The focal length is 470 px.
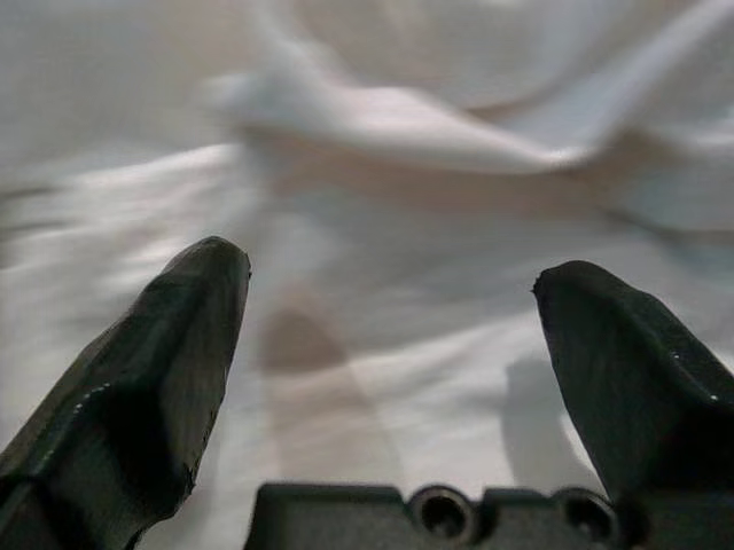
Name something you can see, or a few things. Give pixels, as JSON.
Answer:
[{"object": "white cloth", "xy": [379, 173]}]

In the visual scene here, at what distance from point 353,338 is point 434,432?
3.3 cm

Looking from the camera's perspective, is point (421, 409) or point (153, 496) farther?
point (421, 409)

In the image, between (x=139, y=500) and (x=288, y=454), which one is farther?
(x=288, y=454)

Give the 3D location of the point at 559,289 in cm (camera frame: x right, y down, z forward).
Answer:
(3.8, 0.4, 9.2)

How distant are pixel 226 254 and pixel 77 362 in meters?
0.035

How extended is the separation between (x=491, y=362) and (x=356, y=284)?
0.141ft

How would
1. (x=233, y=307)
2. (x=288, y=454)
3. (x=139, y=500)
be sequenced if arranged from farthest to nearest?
(x=288, y=454), (x=233, y=307), (x=139, y=500)

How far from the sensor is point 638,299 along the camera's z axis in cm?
7.5

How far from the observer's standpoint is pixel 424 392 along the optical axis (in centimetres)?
12.5

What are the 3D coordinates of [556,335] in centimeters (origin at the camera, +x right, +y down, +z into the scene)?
(3.8, 1.3, 9.3)

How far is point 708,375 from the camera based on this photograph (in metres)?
0.062

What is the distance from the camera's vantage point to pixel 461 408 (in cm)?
12.3

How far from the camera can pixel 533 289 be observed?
0.343ft

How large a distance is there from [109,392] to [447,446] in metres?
0.086

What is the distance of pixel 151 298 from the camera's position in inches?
2.74

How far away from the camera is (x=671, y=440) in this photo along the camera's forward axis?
0.212 ft

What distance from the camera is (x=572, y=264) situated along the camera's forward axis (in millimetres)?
94
